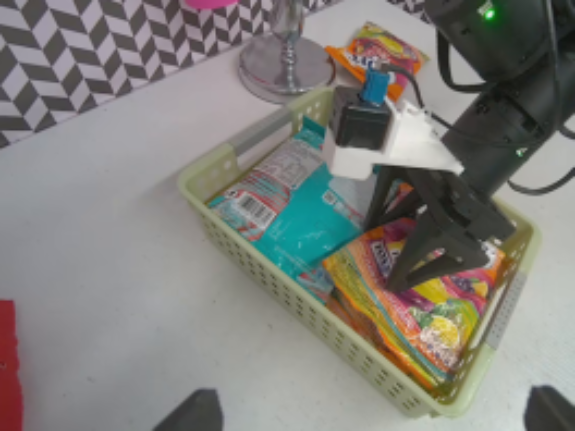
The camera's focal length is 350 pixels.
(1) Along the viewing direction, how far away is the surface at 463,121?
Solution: Roughly 8.8 inches
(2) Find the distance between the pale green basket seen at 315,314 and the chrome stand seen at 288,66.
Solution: Roughly 15.3 inches
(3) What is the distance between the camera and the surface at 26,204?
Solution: Roughly 16.8 inches
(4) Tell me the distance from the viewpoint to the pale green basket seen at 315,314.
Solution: Roughly 11.6 inches
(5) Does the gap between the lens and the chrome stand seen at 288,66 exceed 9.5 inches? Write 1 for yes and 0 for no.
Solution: 1
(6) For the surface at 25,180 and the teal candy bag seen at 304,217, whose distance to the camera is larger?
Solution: The surface at 25,180
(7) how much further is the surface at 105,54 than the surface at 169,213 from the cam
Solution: Roughly 2.7 inches
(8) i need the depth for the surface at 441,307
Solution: Roughly 11.3 inches
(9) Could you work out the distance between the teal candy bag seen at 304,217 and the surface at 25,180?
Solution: Roughly 12.8 inches
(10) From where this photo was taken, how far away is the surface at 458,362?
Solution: Roughly 10.5 inches
